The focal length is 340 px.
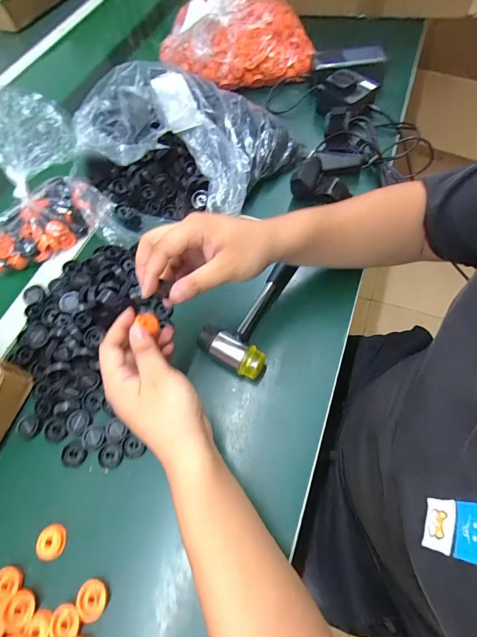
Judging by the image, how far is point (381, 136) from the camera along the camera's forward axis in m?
0.56

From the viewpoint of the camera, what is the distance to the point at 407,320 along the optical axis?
1.23 metres

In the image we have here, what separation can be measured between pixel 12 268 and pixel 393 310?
1174mm

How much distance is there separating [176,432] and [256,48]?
0.67 metres

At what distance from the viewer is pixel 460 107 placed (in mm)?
1045

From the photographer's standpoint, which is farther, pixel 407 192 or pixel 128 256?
pixel 128 256

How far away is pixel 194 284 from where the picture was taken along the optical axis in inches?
11.69

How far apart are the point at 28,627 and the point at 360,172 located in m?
0.66

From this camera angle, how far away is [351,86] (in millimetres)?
537

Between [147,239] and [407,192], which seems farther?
[407,192]

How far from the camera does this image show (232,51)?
0.60 meters

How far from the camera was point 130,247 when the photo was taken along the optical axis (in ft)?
1.59

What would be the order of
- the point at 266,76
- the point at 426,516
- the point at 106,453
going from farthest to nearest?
the point at 266,76 → the point at 106,453 → the point at 426,516

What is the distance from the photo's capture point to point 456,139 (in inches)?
44.27

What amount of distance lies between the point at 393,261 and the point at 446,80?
0.95 meters

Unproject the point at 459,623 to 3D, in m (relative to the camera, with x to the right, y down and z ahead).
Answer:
(0.131, 0.180, 0.209)

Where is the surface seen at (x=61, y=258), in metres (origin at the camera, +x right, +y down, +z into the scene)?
(-0.259, -0.088, 0.484)

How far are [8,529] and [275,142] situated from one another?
604 millimetres

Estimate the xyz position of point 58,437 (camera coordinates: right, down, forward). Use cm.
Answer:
(-20.4, 13.3, 38.3)

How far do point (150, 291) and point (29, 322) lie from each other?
24.5cm

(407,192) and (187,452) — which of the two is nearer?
(187,452)

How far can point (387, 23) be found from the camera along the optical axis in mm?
681

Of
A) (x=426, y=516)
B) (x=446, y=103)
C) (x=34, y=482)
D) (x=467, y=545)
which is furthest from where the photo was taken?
(x=446, y=103)
